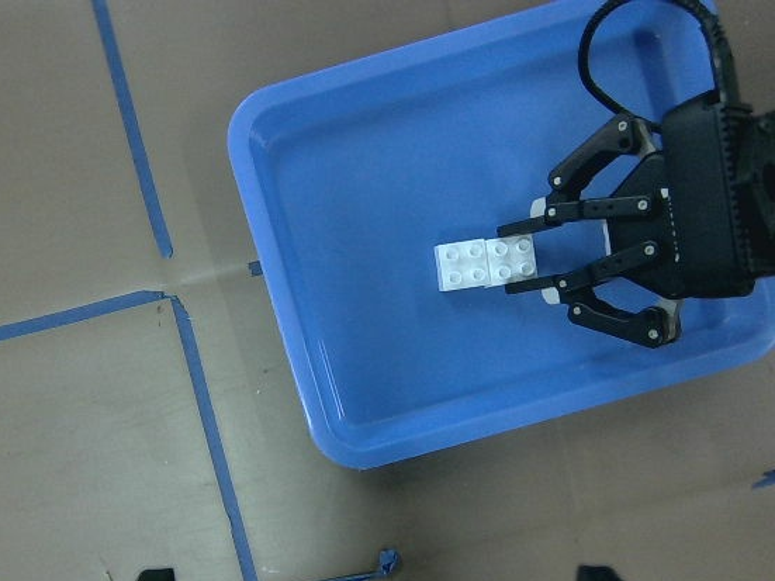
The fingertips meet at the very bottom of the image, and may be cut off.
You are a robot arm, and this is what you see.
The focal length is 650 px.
Tell me the along-axis distance from the gripper's tips to the blue tray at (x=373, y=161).
(A) 15 cm
(B) 7 cm
(C) 68 cm
(D) 32 cm
Answer: (D) 32 cm
